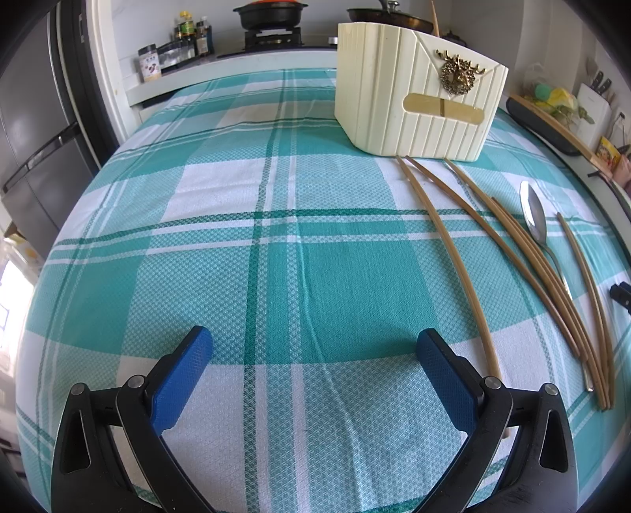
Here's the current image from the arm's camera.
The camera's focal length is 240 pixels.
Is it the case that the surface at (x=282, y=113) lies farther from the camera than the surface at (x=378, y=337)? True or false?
true

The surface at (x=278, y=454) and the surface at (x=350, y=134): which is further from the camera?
surface at (x=350, y=134)

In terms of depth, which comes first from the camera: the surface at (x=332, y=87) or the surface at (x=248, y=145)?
surface at (x=248, y=145)

